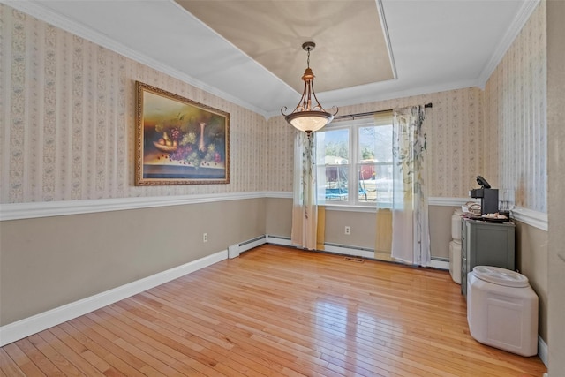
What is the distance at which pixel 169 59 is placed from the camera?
9.37 feet

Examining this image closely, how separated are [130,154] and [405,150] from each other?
3471mm

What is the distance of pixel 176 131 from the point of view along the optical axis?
10.3ft

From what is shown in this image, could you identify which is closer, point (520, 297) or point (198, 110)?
point (520, 297)

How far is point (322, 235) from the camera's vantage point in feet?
14.1

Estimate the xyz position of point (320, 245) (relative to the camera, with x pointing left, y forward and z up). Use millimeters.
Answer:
(-645, 4305, -964)

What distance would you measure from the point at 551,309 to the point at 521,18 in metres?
2.62

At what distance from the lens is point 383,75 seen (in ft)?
10.5

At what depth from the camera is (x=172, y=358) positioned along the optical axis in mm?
1801

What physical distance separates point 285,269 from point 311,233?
979mm

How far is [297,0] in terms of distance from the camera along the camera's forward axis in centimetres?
192

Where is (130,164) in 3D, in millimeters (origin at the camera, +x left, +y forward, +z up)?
(1614, 2715, 253)

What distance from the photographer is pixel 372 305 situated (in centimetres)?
250

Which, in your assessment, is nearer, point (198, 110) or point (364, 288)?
point (364, 288)

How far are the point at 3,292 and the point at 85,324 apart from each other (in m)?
0.61

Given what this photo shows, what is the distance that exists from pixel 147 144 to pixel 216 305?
6.13ft

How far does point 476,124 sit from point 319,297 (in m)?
2.93

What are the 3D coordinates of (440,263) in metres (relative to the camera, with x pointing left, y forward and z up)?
(-2.14, 3.48, -1.02)

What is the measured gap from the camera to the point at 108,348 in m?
1.90

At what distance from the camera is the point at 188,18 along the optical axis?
215 cm

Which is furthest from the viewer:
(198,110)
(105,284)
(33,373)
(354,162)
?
(354,162)

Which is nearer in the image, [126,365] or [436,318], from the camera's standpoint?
[126,365]

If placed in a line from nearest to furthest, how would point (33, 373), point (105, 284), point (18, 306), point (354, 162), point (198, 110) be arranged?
1. point (33, 373)
2. point (18, 306)
3. point (105, 284)
4. point (198, 110)
5. point (354, 162)
